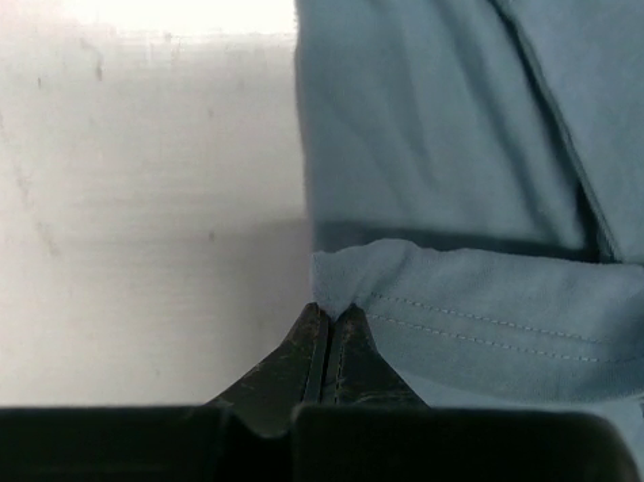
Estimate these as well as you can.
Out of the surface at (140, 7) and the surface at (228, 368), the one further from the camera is the surface at (228, 368).
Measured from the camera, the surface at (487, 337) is 17.8cm away.
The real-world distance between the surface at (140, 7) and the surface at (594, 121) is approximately 15.0cm.
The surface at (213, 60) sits 17.3cm from the camera.
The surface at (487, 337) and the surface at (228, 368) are 10.1cm apart.
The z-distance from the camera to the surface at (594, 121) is 17.4cm.
